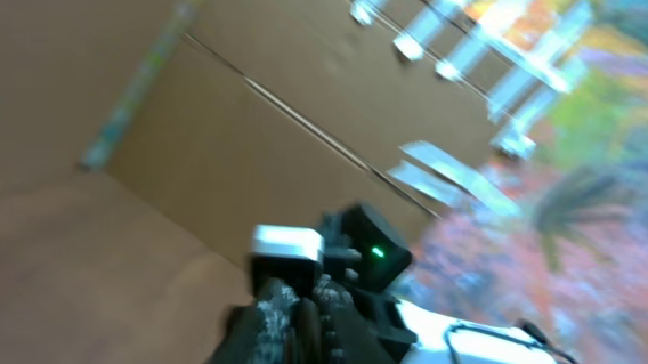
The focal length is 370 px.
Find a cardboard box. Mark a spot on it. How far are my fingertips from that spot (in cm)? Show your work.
Where the fingertips would meet: pixel (303, 297), depth ≈ 9.5 cm
Cardboard box: pixel (220, 160), depth ≈ 98.0 cm
Forward = object depth - fingertip depth = 98.0 - 9.5 = 88.5 cm
Right of the fingertips ≈ -22.6 cm
Down from the fingertips ≈ -4.9 cm
Distance = √(forward² + right² + down²) = √(88.5² + (-22.6)² + (-4.9)²) = 91.5 cm
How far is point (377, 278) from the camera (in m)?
0.315
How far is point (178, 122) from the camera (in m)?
0.974
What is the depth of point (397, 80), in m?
0.892
